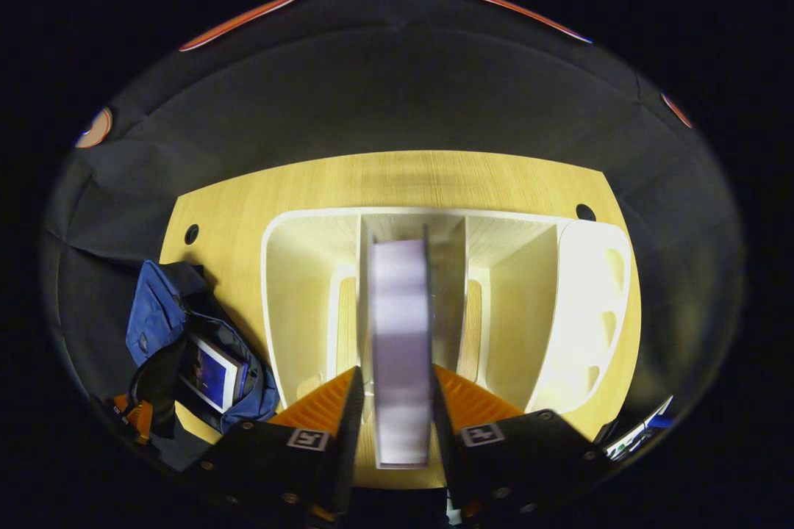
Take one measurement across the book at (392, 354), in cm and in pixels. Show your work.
Actual size ≈ 3.7 cm
Endpoints: (371, 355), (431, 354)
Size in the image = √((431 - 371)² + (355 - 354)²) = 60 px
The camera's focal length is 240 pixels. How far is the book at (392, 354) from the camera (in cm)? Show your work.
Depth = focal length × actual size / size in the image = 240 × 3.7 / 60 = 14.8 cm
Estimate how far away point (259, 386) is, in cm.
30.3
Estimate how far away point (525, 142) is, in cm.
29.7
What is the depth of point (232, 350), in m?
0.324
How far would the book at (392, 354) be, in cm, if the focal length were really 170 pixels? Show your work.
Depth = focal length × actual size / size in the image = 170 × 3.7 / 60 = 10.5 cm
